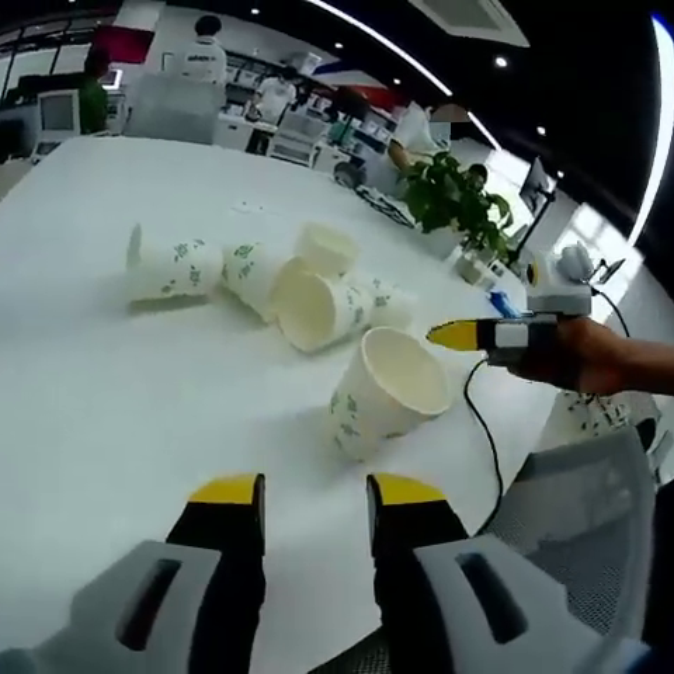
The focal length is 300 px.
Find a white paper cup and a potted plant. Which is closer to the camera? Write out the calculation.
White paper cup: pixel (327, 249), depth ≈ 28.8 cm
Potted plant: pixel (445, 197), depth ≈ 68.2 cm
Comparison: 28.8 < 68.2
Closer: white paper cup
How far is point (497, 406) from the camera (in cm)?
37.7
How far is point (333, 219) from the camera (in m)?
0.658
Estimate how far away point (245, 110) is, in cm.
367.8
